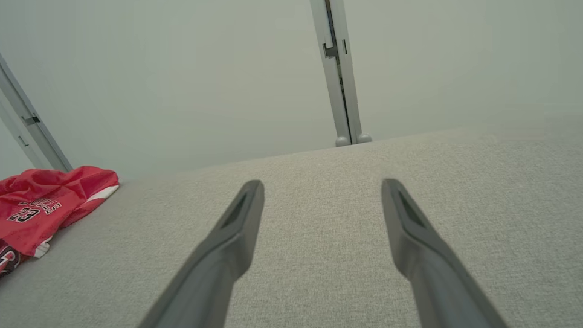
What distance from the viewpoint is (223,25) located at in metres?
0.791

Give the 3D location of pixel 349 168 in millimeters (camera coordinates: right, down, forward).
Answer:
(85, 8, 430)

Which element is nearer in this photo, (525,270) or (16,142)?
(525,270)

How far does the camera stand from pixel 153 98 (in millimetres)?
931

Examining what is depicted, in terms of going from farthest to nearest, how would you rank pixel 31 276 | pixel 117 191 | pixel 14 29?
1. pixel 14 29
2. pixel 117 191
3. pixel 31 276

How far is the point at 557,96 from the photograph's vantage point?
2.296ft

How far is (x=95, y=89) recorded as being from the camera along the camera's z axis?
0.948 metres

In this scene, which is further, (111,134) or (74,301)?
(111,134)

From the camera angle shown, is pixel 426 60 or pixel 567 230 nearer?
pixel 567 230

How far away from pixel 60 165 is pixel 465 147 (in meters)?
1.244

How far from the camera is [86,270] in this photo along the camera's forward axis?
37.5 centimetres

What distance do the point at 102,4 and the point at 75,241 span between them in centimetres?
68.9

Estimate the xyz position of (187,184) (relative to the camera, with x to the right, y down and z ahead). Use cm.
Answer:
(-17.9, 3.6, 52.7)

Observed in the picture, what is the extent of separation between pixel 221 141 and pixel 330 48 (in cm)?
44.1

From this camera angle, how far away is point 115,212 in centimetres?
50.1

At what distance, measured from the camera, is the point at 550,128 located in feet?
1.334

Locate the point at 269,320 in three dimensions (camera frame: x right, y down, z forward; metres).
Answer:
(-0.018, 0.132, 0.250)

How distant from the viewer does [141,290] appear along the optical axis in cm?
32.1

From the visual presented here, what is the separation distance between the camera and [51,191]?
1.697 ft

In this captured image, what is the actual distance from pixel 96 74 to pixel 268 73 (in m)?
0.536

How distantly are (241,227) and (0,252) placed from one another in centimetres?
52.3

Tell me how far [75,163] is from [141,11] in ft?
2.058

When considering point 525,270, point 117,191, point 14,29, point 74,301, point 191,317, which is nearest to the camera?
point 191,317
